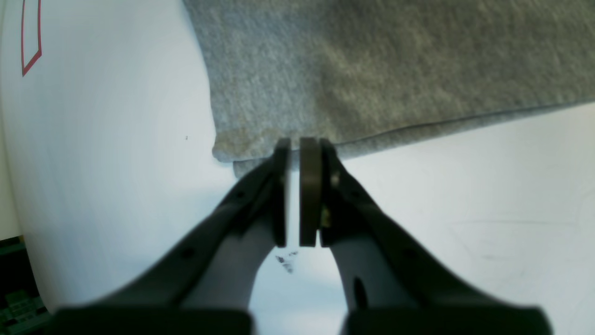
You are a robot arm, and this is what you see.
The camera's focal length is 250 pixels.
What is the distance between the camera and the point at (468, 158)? about 110 millimetres
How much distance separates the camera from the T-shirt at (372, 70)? about 124 millimetres
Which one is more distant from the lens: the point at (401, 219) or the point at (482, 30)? the point at (401, 219)
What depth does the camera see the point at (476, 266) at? about 114 millimetres
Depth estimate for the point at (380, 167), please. about 129 millimetres
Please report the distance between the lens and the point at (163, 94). about 206 millimetres
